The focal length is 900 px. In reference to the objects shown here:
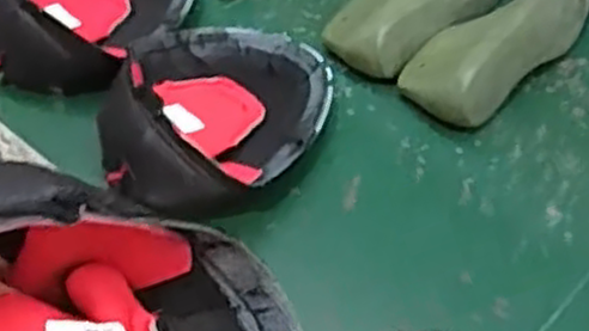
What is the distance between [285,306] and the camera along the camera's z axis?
37.3cm

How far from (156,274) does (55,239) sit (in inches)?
1.66

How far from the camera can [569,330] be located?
666 mm

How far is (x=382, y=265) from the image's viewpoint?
0.709 meters

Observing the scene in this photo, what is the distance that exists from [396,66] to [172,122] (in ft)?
0.775

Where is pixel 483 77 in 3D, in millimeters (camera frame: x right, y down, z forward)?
(171, -80, 805)

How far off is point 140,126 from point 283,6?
0.299m

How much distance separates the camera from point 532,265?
0.718 meters

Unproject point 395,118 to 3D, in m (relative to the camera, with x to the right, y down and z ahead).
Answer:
(0.096, -0.044, 0.845)

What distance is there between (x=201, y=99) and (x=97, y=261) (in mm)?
453

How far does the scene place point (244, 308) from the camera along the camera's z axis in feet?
1.234

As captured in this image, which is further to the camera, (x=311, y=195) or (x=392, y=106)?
(x=392, y=106)

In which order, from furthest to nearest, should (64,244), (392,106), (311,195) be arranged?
(392,106), (311,195), (64,244)

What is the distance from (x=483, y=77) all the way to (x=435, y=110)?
53mm

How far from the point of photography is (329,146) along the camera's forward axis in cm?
80.0

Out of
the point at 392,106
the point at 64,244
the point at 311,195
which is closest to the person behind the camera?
the point at 64,244

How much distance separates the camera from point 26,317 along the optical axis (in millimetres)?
333

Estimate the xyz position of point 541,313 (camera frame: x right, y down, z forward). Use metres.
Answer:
(0.187, 0.112, 0.674)

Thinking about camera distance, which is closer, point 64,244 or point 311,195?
point 64,244

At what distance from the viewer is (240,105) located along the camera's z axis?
81.5cm

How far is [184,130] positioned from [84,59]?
14.7 centimetres

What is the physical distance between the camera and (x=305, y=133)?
784 mm
